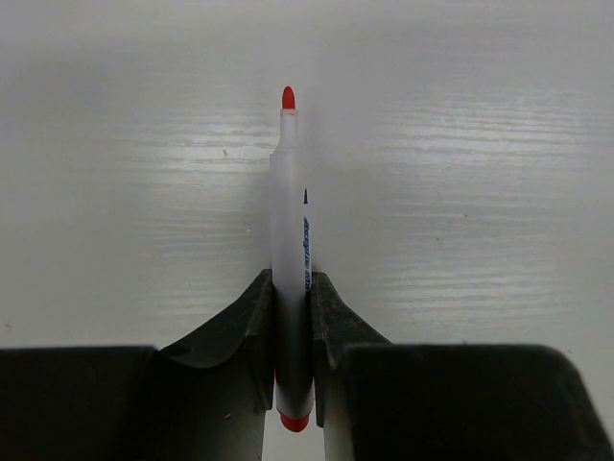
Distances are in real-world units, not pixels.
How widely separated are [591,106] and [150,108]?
15.7 cm

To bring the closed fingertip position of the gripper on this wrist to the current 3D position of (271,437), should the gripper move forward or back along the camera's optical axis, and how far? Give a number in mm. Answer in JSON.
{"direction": "forward", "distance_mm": 23}

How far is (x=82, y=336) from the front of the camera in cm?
15.9

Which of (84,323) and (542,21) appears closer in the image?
(542,21)

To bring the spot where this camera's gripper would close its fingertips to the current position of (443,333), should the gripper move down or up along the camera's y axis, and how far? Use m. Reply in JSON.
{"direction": "down", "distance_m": 0.025}

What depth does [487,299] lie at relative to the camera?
6.00 inches

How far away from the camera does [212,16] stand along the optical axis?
0.13 meters

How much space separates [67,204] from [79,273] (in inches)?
1.12

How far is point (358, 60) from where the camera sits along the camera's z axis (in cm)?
12.9

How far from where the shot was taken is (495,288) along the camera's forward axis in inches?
5.96

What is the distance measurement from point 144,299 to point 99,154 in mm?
60

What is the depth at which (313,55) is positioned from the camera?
0.13 metres

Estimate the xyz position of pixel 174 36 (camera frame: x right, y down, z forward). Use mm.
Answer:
(-47, -69, 128)

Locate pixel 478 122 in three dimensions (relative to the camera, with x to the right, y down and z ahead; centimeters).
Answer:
(6.1, -4.1, 13.4)

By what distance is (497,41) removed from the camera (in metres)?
0.13

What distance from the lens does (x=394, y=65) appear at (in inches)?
5.10

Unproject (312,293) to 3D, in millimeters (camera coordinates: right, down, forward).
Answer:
(1, 18, 115)

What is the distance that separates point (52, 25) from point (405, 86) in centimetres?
12.3

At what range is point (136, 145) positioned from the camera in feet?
0.45

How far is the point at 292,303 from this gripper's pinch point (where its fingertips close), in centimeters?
3.0

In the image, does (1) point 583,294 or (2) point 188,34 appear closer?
(2) point 188,34

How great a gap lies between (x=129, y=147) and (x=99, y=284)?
0.06 meters

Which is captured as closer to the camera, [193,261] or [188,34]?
[188,34]

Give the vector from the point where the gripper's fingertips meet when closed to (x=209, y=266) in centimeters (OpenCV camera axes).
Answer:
(-3.4, -0.4, 0.1)

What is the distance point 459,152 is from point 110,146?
0.421 ft
